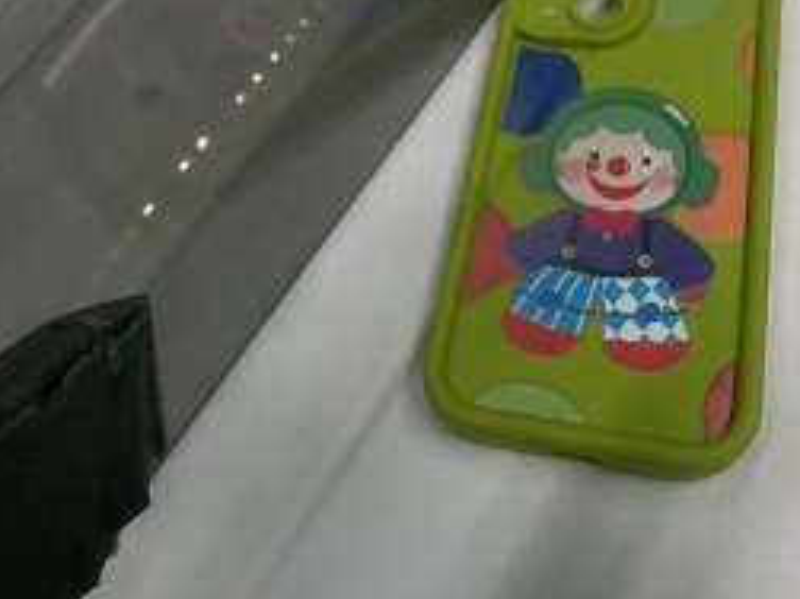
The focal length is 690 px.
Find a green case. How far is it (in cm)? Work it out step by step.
Position in the image: (597, 339)
Endpoints: (462, 196), (771, 212)
Apparent size = √((771 - 462)² + (212 - 196)²) = 309 px
Physical size ≈ 7.5 cm
Distance from the camera = focal length · physical size / apparent size = 690 · 7.5 / 309 = 16.7 cm
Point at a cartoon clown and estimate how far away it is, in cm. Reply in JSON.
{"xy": [603, 259], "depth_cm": 16.7}
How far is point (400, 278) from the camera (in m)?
0.19
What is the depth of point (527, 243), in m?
0.17
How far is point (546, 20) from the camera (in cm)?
19.5
